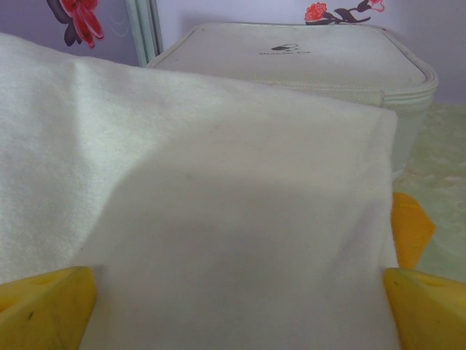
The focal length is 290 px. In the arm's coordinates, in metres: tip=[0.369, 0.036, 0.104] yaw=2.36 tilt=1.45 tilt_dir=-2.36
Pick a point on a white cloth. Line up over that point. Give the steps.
White cloth: at (227, 203)
Where the gripper would land: (236, 269)
Gap right in the image ≈ -0.003 m
Gap up in the image ≈ 0.025 m
Image right, in the arm's axes = (cos(yaw), sin(yaw)) = (cos(2.36), sin(2.36)) = (-0.710, 0.704)
Image up, in the arm's axes = (-sin(yaw), cos(yaw)) = (-0.704, -0.710)
Move = gap right × image right + gap up × image up = -0.003 × (-0.710, 0.704) + 0.025 × (-0.704, -0.710) = (-0.015, -0.020) m
Target = tip + move = (0.369, 0.036) + (-0.015, -0.020) = (0.354, 0.016) m
Distance to move = √((-0.015)² + (-0.020)²) = 0.025 m
Lined up before the move (within 0.02 m)? 0.025 ≥ 0.02, so no
